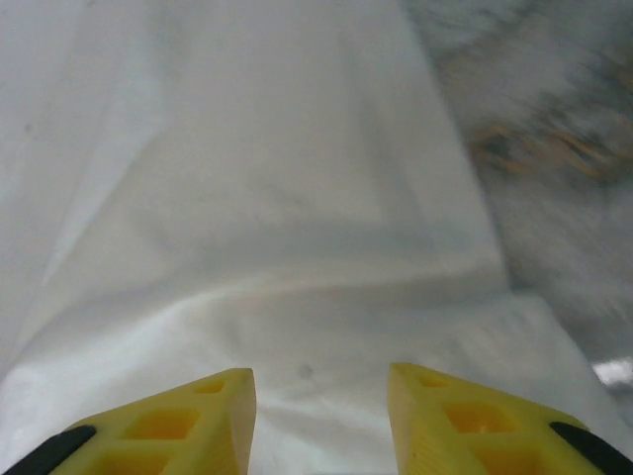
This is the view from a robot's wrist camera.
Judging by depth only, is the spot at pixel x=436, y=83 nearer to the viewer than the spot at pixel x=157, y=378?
yes

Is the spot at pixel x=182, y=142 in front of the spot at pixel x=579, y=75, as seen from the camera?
no

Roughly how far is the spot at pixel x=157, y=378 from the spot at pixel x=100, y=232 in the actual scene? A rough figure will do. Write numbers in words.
eight centimetres

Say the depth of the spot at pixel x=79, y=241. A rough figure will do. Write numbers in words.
twenty-one centimetres

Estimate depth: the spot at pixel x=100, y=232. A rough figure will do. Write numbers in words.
twenty centimetres

